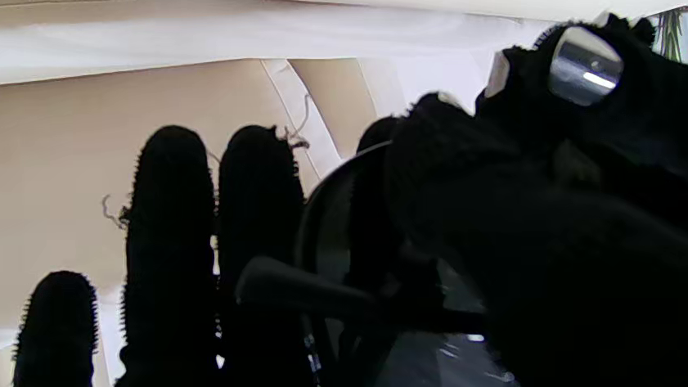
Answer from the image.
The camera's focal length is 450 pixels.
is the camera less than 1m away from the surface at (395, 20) Yes
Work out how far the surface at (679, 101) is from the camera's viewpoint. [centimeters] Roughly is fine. 9cm
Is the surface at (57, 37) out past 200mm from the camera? Yes
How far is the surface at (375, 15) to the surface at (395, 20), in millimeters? 32mm
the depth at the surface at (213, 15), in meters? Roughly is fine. 0.44m
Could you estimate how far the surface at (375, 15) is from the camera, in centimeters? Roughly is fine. 57cm
